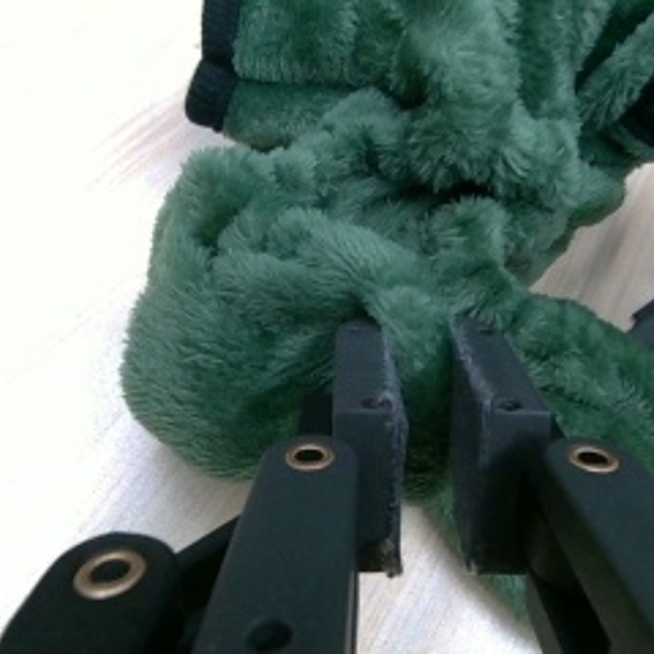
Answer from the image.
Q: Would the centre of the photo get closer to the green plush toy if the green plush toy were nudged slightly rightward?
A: No
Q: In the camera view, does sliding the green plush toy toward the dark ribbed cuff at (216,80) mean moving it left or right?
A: Left
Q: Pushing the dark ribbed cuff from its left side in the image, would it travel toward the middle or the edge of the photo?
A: The middle
